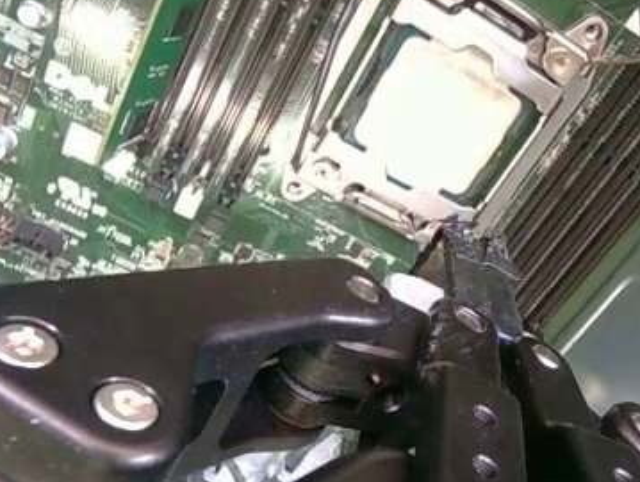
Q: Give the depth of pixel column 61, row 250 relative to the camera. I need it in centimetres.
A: Roughly 27.1 centimetres.
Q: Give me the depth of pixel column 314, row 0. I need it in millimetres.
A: The depth is 219 millimetres.
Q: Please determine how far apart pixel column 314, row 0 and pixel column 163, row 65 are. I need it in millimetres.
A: I get 48 millimetres.
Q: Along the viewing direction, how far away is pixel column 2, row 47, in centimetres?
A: Its depth is about 23.7 centimetres.
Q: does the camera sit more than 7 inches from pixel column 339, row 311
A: No
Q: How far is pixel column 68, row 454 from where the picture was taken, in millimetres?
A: 66 millimetres from the camera.
